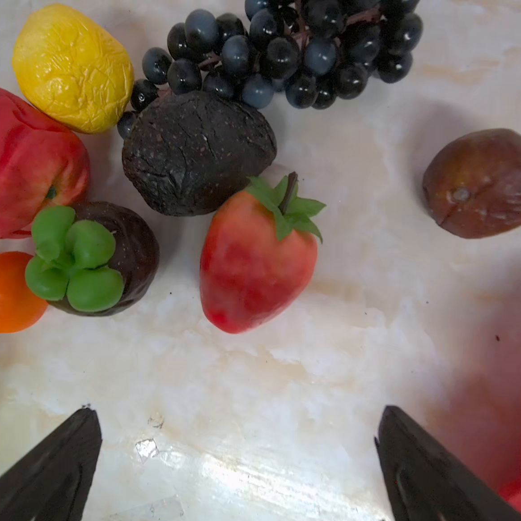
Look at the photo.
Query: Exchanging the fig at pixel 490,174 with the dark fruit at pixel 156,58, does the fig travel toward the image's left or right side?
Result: Left.
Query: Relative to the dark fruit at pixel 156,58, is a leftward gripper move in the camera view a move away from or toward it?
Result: Toward.
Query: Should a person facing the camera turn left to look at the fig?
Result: Yes.
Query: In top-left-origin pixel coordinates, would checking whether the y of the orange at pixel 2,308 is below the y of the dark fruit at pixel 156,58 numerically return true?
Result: No.
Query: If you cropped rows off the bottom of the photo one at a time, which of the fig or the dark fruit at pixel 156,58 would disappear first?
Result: The fig.
